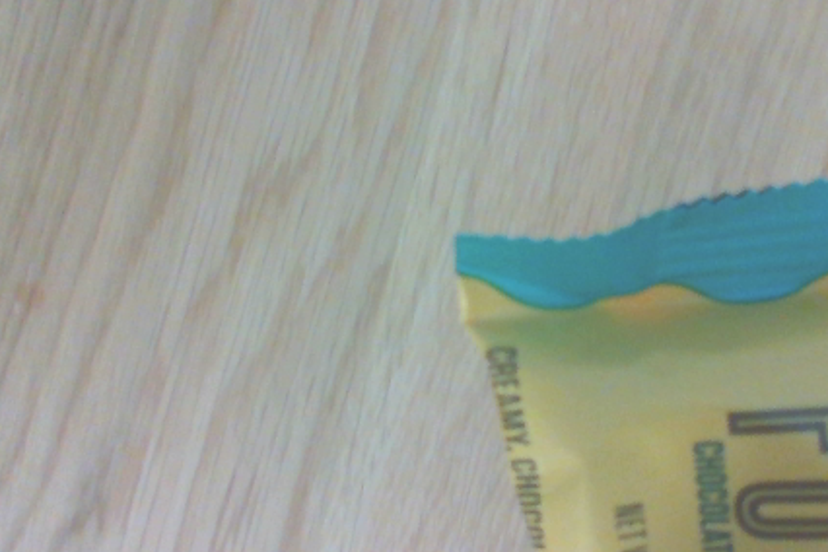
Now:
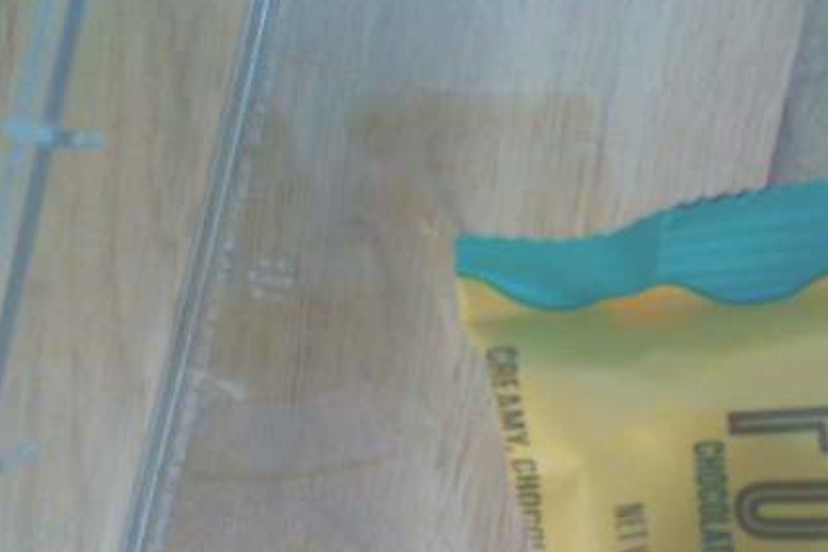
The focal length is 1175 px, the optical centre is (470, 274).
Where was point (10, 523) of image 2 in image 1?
out of view
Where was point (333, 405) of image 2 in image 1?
out of view
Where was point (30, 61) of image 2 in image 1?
out of view
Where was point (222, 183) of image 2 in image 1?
out of view
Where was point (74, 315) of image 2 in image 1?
out of view
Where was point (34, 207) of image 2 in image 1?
out of view
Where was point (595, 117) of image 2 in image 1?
out of view
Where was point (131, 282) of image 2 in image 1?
out of view
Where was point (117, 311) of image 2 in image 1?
out of view
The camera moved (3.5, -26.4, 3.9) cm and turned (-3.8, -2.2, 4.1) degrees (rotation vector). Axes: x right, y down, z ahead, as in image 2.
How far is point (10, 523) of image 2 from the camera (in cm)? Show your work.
Same point in image 1: out of view, so can't triangulate
Depth by eye ≈ 21.9 cm
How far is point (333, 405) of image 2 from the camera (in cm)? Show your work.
Same point in image 1: out of view, so can't triangulate
Depth by eye ≈ 22.2 cm
